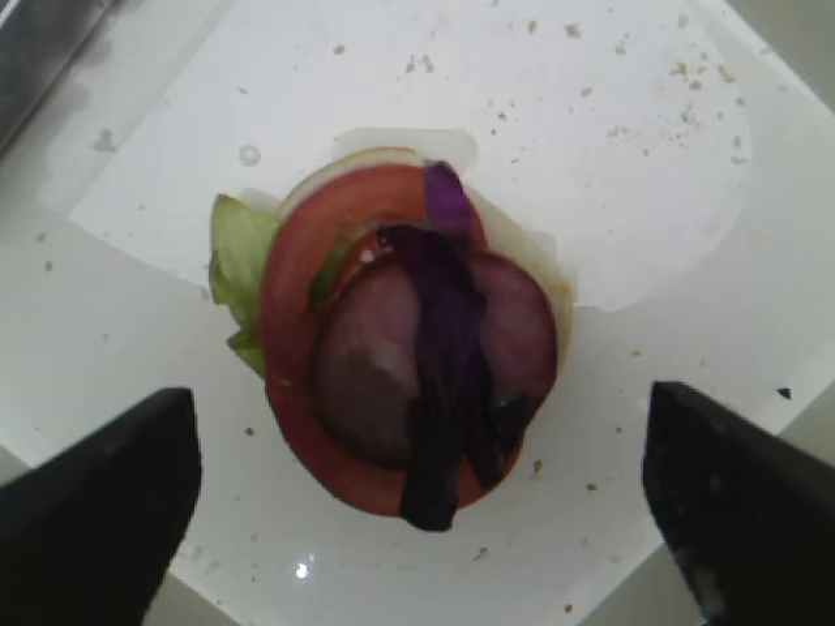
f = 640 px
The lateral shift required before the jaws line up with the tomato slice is 1.0 cm to the left.
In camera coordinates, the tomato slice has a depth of 15.4 cm.
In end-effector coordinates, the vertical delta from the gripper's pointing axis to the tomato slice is 3.4 cm up.
